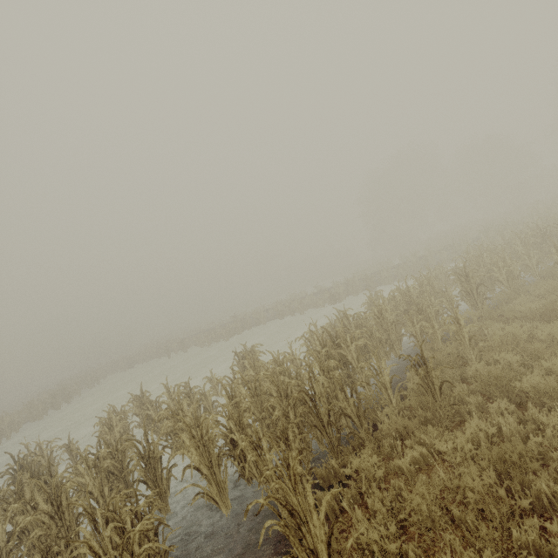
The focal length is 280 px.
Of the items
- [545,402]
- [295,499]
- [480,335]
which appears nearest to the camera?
[295,499]

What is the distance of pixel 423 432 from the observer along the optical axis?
4.84 m

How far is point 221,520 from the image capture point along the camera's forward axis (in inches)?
201

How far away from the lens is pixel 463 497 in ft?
11.3

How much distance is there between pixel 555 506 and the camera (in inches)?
124

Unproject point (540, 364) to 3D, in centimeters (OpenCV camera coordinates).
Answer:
(488, 160, 520)

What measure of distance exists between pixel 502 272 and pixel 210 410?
1096cm

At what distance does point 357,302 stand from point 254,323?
39.5 ft

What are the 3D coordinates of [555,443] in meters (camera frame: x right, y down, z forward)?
(3.65, 2.17, 3.68)

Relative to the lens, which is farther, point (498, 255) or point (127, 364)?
point (127, 364)

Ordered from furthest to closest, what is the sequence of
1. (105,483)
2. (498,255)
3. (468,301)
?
1. (498,255)
2. (468,301)
3. (105,483)

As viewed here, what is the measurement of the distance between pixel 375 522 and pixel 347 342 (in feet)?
13.6

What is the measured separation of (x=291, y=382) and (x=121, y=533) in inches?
134

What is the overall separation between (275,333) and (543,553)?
810 inches

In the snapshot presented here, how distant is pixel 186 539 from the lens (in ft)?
16.5

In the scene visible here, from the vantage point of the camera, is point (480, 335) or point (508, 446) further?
point (480, 335)

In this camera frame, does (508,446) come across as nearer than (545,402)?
Yes

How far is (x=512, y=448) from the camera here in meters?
3.53

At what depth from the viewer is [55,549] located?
14.3 feet

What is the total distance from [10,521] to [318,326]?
52.2 ft

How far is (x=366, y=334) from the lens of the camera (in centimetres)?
839
